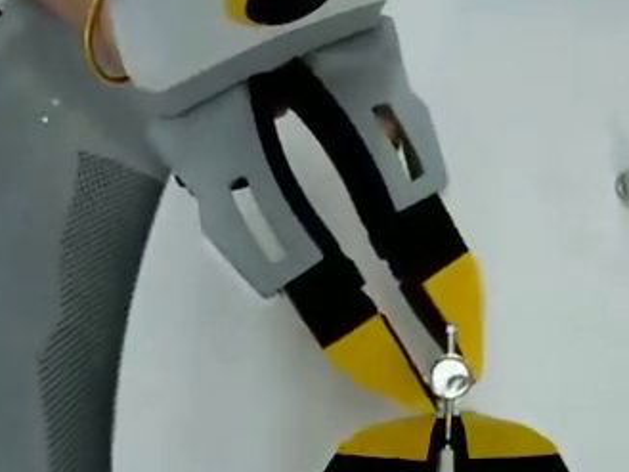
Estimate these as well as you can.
I want to know how far the spot at [381, 451] is from the camera. Answer in a sentence.
=> It's roughly 8.2 centimeters from the lens.
I want to know how far the spot at [568, 343] is from the camera. Answer in a sentence.
=> It's roughly 15.4 centimeters from the lens.
I want to know how far the spot at [253, 406] is from the camera. Answer in a sentence.
=> It's roughly 18.1 centimeters from the lens.
